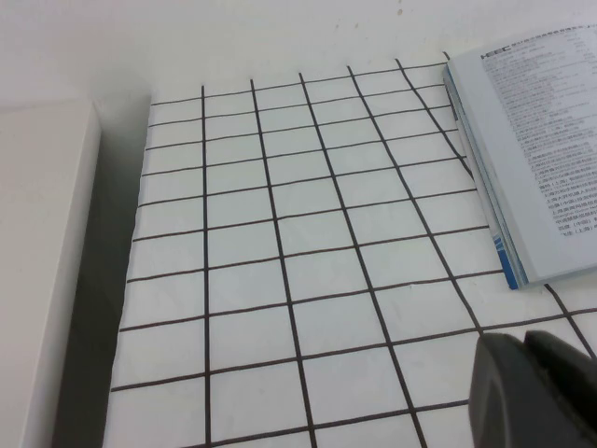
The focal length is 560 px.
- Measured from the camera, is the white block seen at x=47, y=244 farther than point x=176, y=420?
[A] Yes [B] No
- A
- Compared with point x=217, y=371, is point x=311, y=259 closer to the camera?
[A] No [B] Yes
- A
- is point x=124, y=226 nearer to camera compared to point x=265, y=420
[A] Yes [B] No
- B
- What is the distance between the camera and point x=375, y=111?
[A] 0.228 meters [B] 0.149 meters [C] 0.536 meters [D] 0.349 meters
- C
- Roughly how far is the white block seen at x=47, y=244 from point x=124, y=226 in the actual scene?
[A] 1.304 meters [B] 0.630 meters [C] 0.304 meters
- C
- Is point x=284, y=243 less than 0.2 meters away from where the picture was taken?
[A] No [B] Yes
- A
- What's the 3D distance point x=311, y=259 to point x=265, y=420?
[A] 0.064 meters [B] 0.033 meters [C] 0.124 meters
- C
